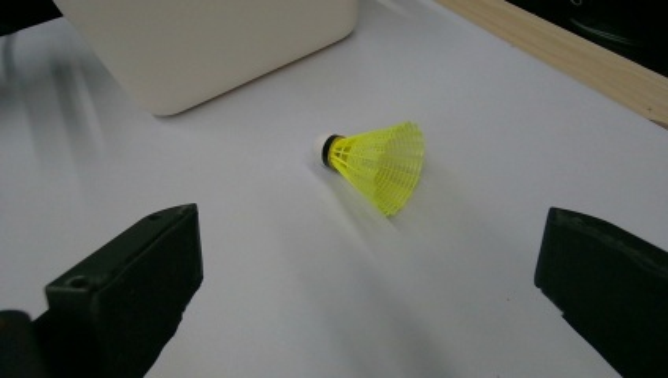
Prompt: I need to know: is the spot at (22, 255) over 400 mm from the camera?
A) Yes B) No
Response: B

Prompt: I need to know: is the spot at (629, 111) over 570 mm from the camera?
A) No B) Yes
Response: A

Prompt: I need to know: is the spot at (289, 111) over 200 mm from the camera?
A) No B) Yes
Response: B

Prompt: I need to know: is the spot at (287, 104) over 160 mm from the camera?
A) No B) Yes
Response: B

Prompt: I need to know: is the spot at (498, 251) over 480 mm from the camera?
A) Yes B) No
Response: B

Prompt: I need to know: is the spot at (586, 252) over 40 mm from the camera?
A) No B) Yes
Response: B

